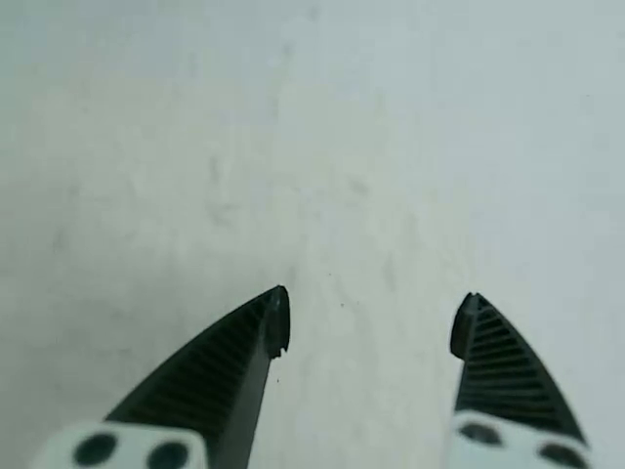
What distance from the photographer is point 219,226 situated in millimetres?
236

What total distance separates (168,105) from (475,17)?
8.24 inches

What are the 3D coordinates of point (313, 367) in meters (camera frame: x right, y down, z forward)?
(-0.005, 0.065, 0.214)

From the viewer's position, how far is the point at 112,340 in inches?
8.39

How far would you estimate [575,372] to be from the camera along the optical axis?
0.219 metres

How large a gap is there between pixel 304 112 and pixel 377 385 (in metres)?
0.159

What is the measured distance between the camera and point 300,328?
0.221 m

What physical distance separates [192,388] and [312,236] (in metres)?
0.150

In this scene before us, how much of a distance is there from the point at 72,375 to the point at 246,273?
0.093 m

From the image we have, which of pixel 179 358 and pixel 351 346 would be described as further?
pixel 351 346

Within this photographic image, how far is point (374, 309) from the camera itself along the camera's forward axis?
22.5cm

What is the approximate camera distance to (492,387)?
0.290 feet

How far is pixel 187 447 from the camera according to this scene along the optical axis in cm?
7.4

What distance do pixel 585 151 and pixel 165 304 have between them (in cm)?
25.4

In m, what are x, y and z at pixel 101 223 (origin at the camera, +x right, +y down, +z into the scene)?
(-0.118, -0.006, 0.234)

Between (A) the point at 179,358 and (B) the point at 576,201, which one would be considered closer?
(A) the point at 179,358

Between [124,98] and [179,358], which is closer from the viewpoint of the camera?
[179,358]

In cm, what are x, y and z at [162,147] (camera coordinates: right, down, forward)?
(-9.2, -5.0, 25.2)

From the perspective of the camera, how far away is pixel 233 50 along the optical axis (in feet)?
0.916

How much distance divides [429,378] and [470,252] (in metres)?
0.070

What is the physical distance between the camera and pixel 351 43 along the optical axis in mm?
285
